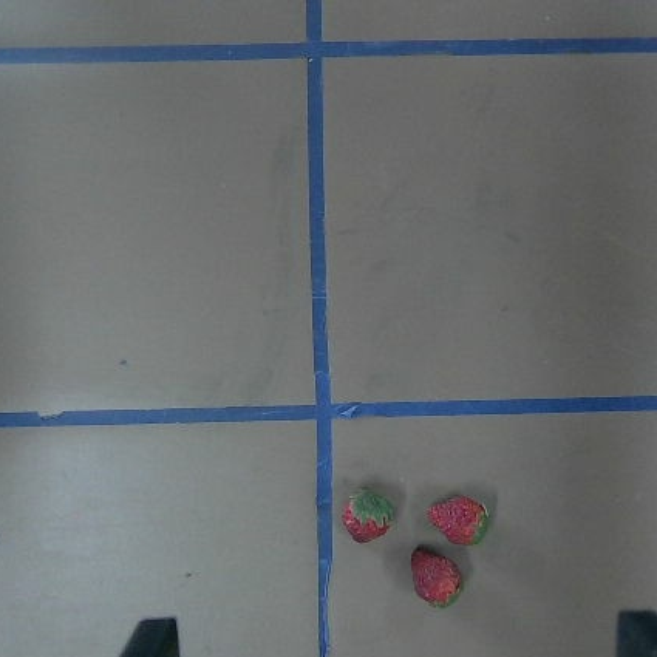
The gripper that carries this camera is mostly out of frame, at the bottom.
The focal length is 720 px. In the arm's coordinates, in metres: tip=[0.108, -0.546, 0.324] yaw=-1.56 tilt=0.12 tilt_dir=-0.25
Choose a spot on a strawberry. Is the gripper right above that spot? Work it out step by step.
Strawberry: pixel (458, 517)
Spot straight below the gripper: (349, 463)
Gap right in the picture ≈ 0.069 m
Gap up in the picture ≈ -0.034 m
Picture right, in the arm's axes = (cos(yaw), sin(yaw)) = (cos(-1.56), sin(-1.56)) = (0.011, -1.000)
Picture up, in the arm's axes = (-sin(yaw), cos(yaw)) = (1.000, 0.011)
Move = gap right × picture right + gap up × picture up = 0.069 × (0.011, -1.000) + (-0.034) × (1.000, 0.011) = (-0.033, -0.069) m
Goal = tip + move = (0.108, -0.546) + (-0.033, -0.069) = (0.075, -0.615) m
Distance to move = √((-0.033)² + (-0.069)²) = 0.076 m
Lined up (within 0.02 m)? 0.076 ≥ 0.02, so no
